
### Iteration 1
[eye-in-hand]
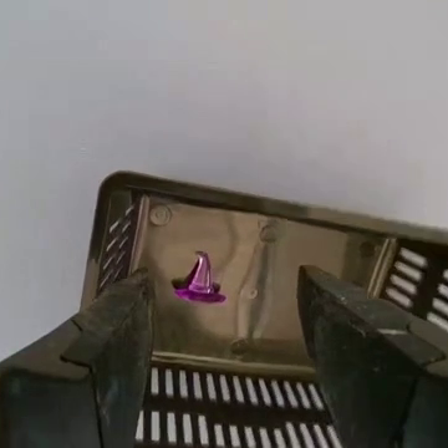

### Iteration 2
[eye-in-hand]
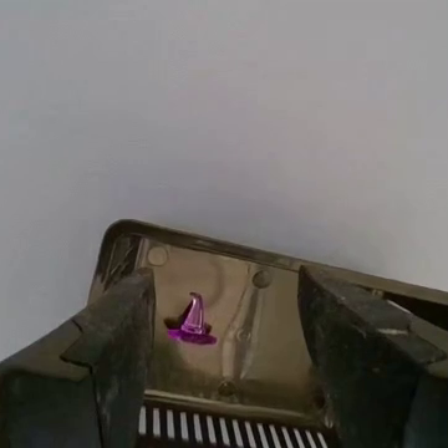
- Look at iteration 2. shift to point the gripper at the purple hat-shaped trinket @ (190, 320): Left by 0.9 cm; down by 5.2 cm
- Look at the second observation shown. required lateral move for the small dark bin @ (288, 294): Right
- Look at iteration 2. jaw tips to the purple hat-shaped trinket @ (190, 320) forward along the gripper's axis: 6.6 cm
